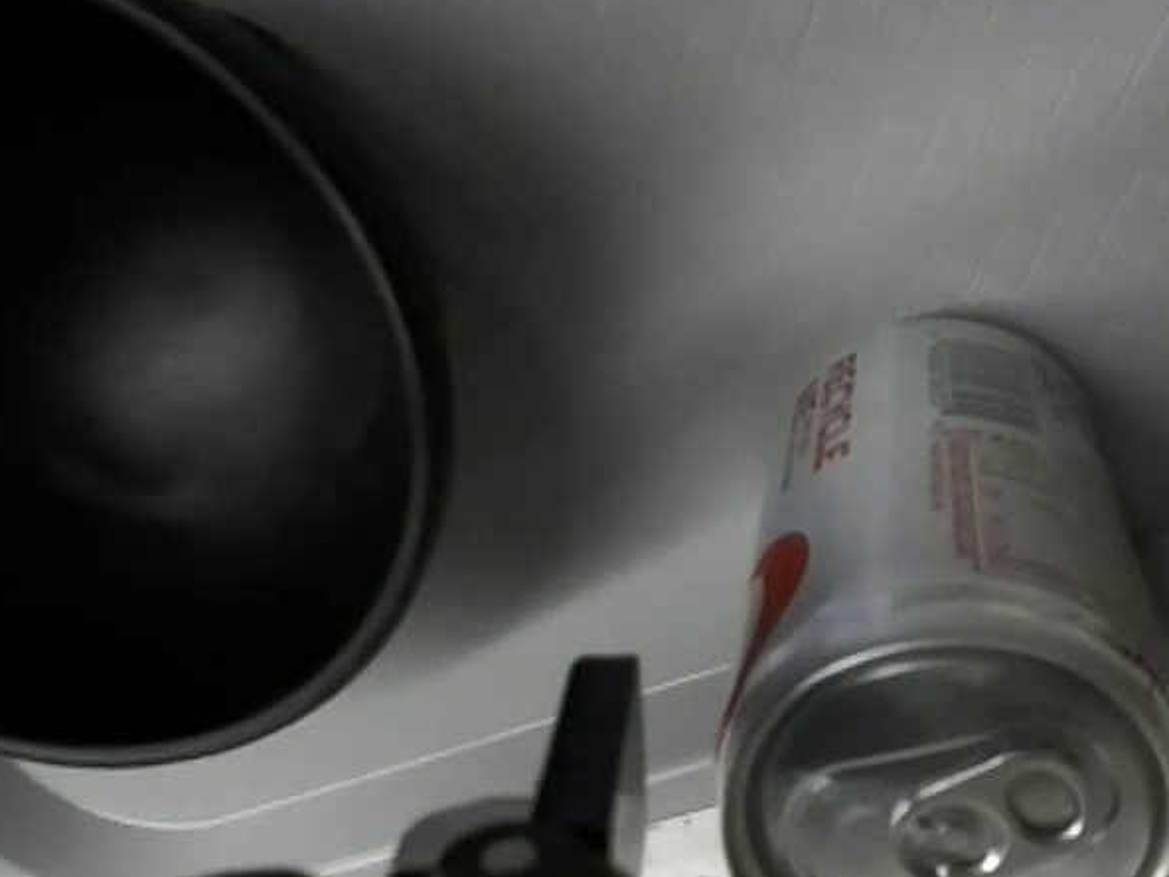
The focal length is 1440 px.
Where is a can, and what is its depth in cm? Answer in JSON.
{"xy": [952, 723], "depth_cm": 16.0}
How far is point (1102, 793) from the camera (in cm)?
16.3
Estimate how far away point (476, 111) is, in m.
0.24
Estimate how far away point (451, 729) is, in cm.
29.2
